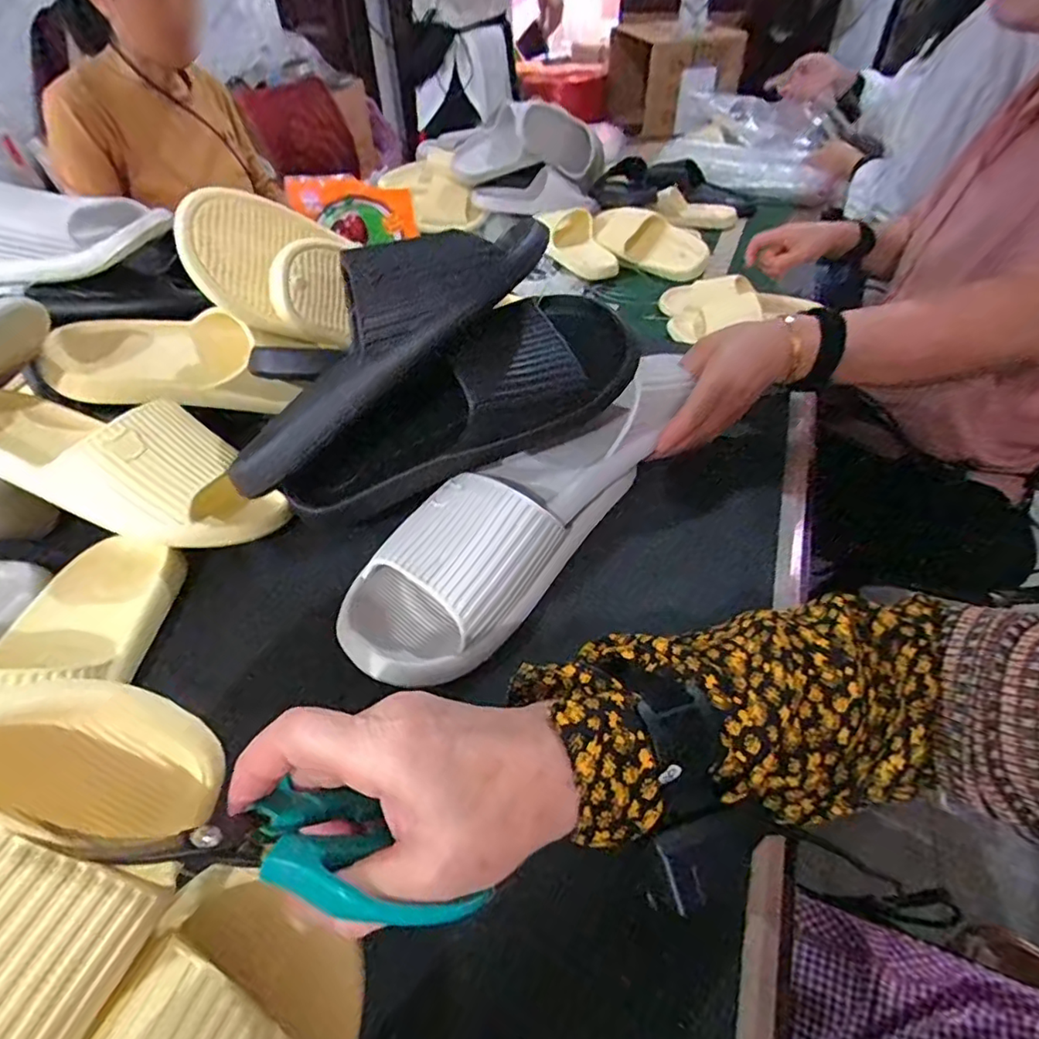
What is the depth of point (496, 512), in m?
0.362
